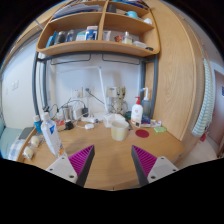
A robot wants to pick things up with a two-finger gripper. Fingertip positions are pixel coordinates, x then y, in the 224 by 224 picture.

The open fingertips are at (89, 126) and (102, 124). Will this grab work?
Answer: No

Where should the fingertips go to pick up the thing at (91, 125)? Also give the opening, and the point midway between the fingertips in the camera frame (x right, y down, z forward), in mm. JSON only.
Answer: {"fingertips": [[83, 128], [96, 126]], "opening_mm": 87, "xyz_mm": [-147, 100, 543]}

